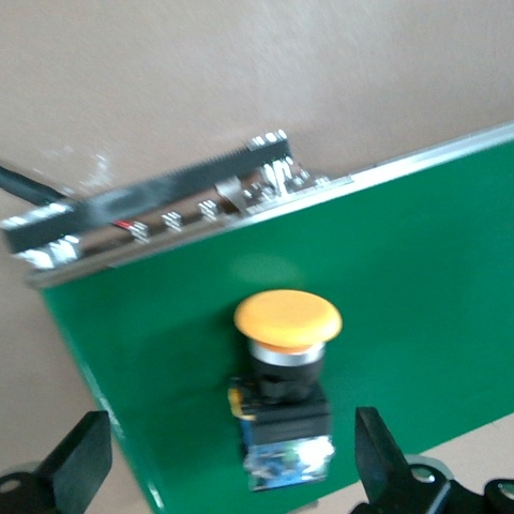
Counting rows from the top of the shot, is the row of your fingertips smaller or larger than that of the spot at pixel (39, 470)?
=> The row number is smaller for the fingertips.
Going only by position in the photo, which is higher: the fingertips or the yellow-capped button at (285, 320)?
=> In the photo, the yellow-capped button at (285, 320) appears higher than the fingertips.
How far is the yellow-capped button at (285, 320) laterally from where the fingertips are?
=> That's 2 cm right.
